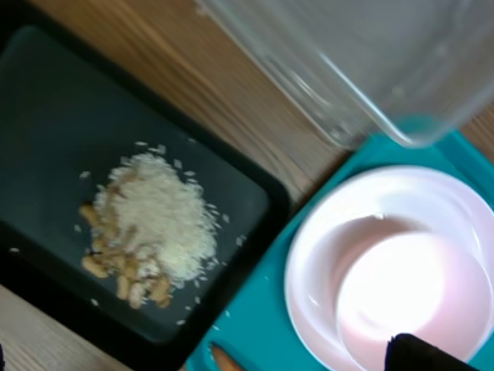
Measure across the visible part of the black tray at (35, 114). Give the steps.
Physical size ≈ 19.1 cm
Edges: (10, 289), (150, 92)
Size in pixels = √((150 - 10)² + (289 - 92)²) = 242 px
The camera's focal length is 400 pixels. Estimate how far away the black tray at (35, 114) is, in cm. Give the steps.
Depth = focal length × physical size / size in pixels = 400 × 19.1 / 242 = 31.6 cm
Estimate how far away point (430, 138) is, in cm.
23.1
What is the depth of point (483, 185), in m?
0.338
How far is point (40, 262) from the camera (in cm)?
34.4
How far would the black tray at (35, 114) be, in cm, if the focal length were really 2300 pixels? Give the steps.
Depth = focal length × physical size / size in pixels = 2300 × 19.1 / 242 = 181.5 cm
